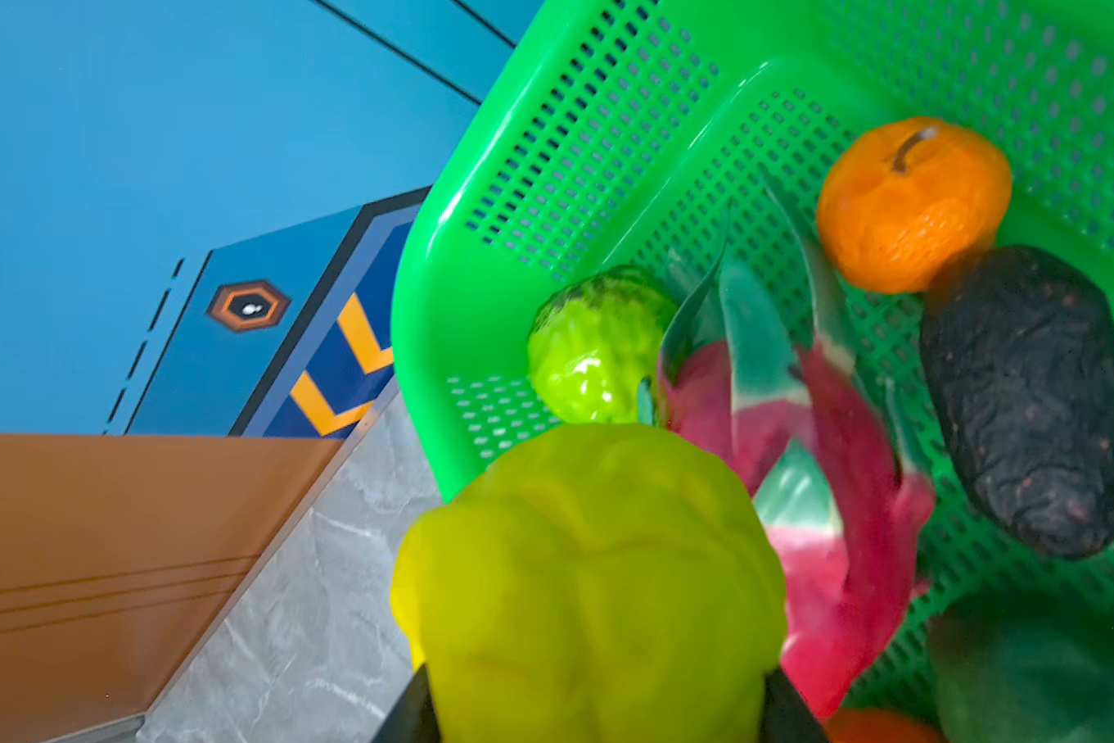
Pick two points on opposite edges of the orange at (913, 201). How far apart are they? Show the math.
Physical span ≈ 5.2 cm
Edge pixels: (869, 133), (951, 260)
Span in pixels = √((951 - 869)² + (260 - 133)²) = 151 px
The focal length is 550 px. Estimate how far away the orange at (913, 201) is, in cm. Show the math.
Distance from the camera = focal length × physical span / span in pixels = 550 × 5.2 / 151 = 18.9 cm
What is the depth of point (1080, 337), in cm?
15.5
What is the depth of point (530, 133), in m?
0.26
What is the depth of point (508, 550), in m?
0.08
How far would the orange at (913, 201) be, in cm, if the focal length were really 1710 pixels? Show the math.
Distance from the camera = focal length × physical span / span in pixels = 1710 × 5.2 / 151 = 58.9 cm
